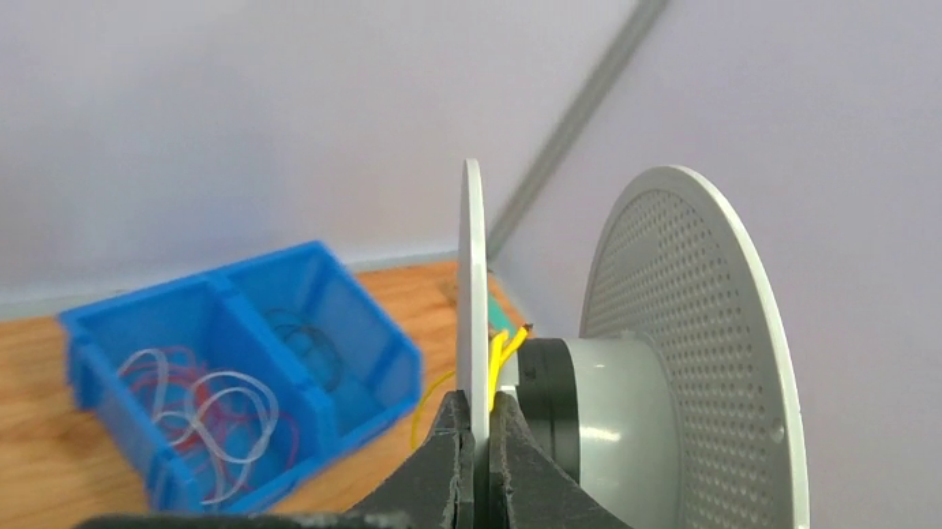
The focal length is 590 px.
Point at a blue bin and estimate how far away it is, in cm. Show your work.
Location: (191, 292)
Edges: (216, 268), (282, 496)
Size in the image = sqrt((282 - 216)^2 + (496 - 268)^2) = 237 px
Physical size: about 25.5 cm
Distance = focal length * physical size / size in the image = 590 * 25.5 / 237 = 63.5 cm
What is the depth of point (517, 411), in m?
0.126
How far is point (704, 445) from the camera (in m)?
0.151
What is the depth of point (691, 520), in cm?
15.6
